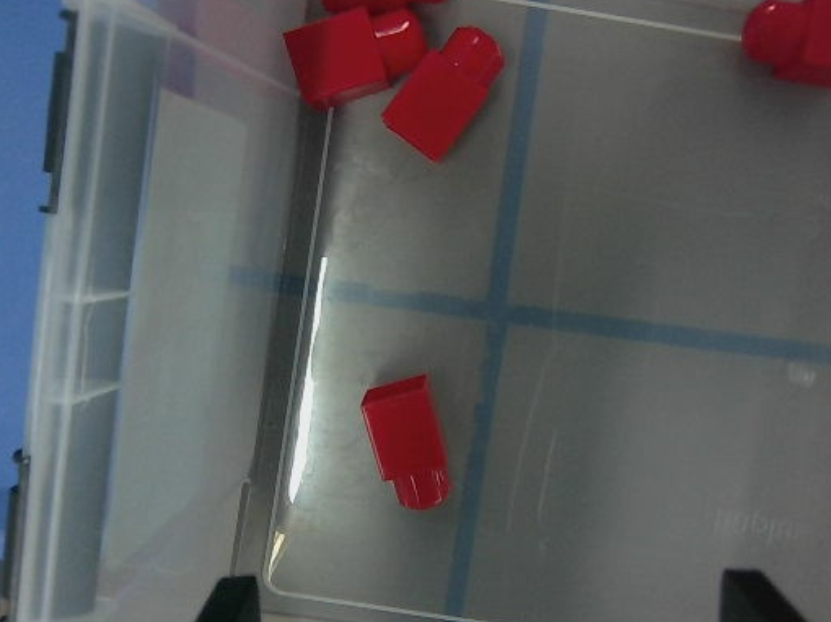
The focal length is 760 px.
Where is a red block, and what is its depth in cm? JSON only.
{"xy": [398, 411], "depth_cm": 33.6}
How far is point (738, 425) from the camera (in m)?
0.372
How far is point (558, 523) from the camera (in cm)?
38.0
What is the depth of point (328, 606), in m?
0.386
